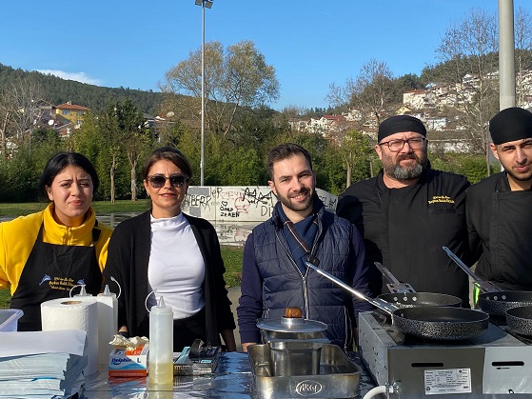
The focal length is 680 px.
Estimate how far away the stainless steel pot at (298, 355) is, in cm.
230.7
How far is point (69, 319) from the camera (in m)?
2.512
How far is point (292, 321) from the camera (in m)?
2.355
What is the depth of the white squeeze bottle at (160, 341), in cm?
241.8
